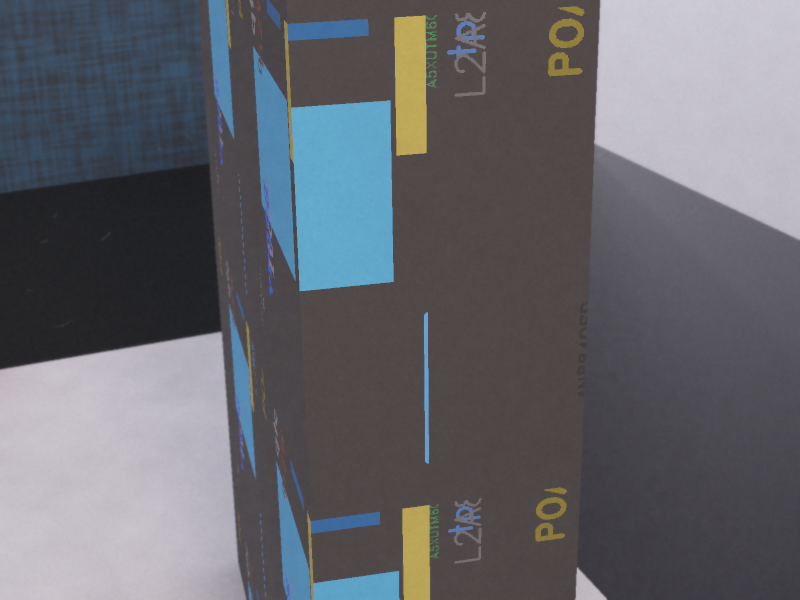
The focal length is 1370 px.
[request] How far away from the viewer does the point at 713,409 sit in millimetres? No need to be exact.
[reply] 603 millimeters.
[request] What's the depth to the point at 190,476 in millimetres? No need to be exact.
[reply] 555 millimeters.
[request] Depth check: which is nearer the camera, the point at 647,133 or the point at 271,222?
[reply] The point at 271,222.
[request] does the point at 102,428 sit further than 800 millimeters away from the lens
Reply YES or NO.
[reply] NO.
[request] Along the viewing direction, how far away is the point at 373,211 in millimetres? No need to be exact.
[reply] 254 millimeters.
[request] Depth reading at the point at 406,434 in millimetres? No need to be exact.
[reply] 273 millimeters.
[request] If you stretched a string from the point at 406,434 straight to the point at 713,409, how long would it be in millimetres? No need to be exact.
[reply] 358 millimeters.
